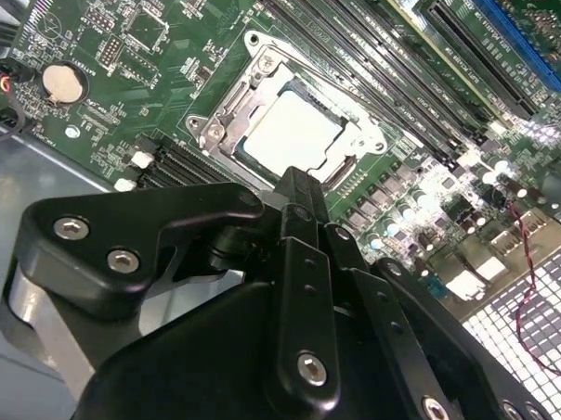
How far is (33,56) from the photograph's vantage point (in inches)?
7.45

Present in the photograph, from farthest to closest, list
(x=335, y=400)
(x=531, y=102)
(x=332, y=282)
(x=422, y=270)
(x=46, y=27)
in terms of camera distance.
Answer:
(x=422, y=270)
(x=531, y=102)
(x=46, y=27)
(x=332, y=282)
(x=335, y=400)

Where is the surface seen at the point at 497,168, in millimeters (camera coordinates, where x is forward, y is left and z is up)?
(225, -133, 26)

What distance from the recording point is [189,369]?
0.060 metres

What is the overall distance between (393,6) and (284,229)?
0.460ft

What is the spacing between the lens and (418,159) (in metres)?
0.229

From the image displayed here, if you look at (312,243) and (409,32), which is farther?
(409,32)

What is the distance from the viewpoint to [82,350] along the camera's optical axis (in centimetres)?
6.2

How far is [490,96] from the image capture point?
0.694 ft

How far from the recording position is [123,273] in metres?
0.068

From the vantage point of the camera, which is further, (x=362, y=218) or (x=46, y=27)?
(x=362, y=218)

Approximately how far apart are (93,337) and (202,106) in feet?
0.538

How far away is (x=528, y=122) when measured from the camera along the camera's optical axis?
22.1 cm

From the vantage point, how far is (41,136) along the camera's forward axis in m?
0.210

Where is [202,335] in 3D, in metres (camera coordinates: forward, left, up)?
(0.067, 0.014, -0.023)

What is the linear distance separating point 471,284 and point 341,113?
0.465ft

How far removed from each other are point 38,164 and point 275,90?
0.452ft

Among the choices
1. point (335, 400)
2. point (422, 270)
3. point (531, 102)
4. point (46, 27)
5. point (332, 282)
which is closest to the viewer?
point (335, 400)

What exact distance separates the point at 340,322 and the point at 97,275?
5.5 centimetres

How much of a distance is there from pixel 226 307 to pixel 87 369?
1.07 inches

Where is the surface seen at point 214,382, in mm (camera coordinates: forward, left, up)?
(60, 11, -29)

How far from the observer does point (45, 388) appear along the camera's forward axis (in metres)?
0.121
